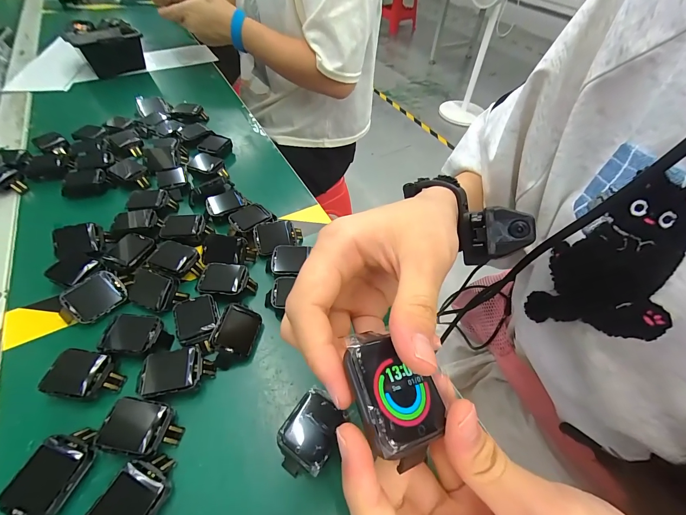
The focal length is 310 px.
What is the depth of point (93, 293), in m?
0.257
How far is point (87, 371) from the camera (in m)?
0.216
